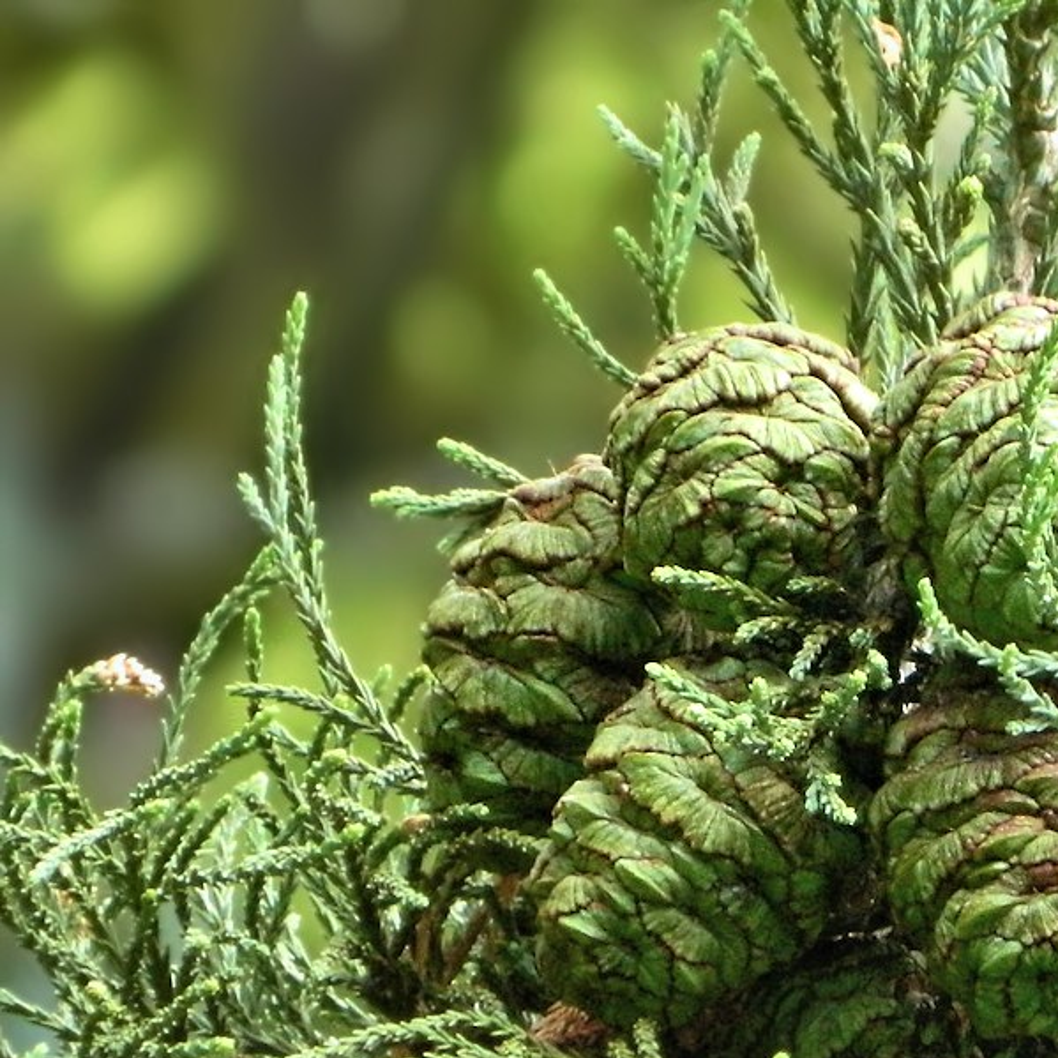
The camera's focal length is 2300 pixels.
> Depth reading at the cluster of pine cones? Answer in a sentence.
Its depth is about 31.7 cm.
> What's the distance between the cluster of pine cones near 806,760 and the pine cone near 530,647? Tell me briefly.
Straight line: 4.9 cm.
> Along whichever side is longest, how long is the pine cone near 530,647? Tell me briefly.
around 5.5 cm
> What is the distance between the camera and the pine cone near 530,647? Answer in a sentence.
I'd say 33.9 cm.
